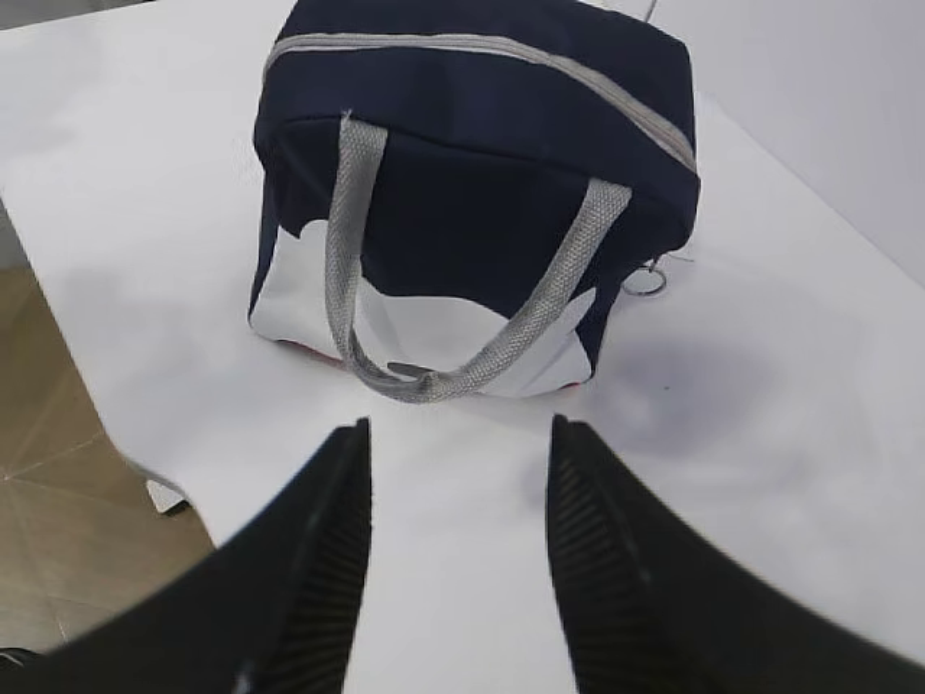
**How much more must the gripper move forward for its fingers to be level with the bag at (463,340)? No need to be exact. Reply in plain English.**
Along where the gripper points, the separation between its tips and the bag at (463,340) is 10 inches.

